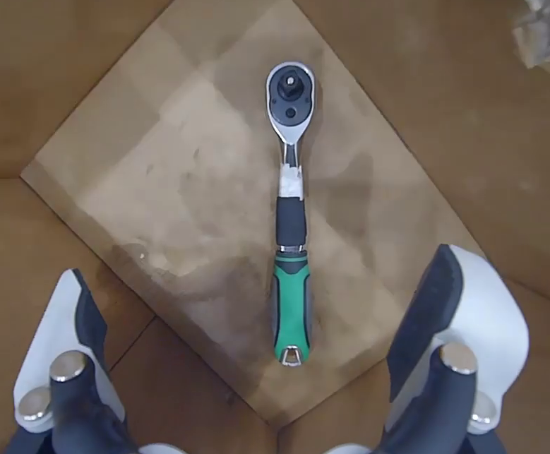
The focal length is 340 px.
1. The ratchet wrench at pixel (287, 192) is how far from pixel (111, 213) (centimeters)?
The distance is about 13.0 centimeters.
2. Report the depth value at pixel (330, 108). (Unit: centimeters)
Pixel (330, 108) sits about 22.8 centimeters away.
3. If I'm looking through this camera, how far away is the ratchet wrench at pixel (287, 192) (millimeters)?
Its depth is about 224 millimeters.
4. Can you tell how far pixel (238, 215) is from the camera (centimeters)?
It's roughly 24.6 centimeters from the lens.
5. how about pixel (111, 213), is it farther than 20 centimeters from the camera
yes
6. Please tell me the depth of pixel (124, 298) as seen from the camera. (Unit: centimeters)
The depth is 24.8 centimeters.
